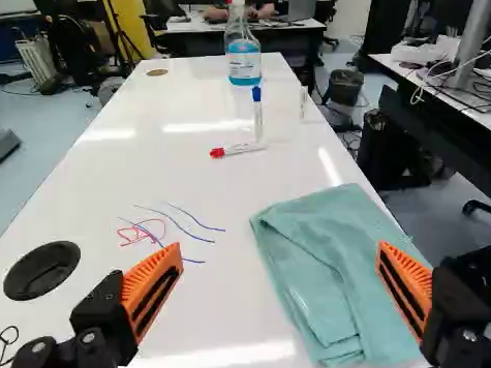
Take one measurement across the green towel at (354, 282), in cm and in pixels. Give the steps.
Physical span ≈ 23.9 cm
Endpoints: (315, 192), (391, 365)
Span in the image = √((391 - 315)² + (365 - 192)²) = 189 px
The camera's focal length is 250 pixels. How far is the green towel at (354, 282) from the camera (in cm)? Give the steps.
Depth = focal length · physical span / span in the image = 250 · 23.9 / 189 = 31.6 cm
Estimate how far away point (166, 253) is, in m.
0.160
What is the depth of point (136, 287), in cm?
12.8
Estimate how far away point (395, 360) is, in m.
0.240
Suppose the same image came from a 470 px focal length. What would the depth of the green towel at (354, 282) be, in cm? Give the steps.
Depth = focal length · physical span / span in the image = 470 · 23.9 / 189 = 59.4 cm
